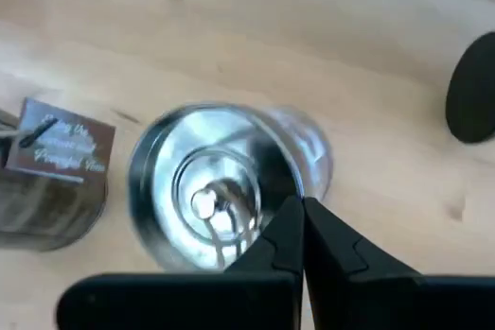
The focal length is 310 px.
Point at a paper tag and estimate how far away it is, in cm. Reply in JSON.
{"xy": [66, 155], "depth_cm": 16.7}
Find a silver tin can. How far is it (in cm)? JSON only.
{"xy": [226, 158], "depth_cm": 12.8}
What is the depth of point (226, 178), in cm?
12.8
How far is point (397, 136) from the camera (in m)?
0.223
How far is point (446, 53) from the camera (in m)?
0.240
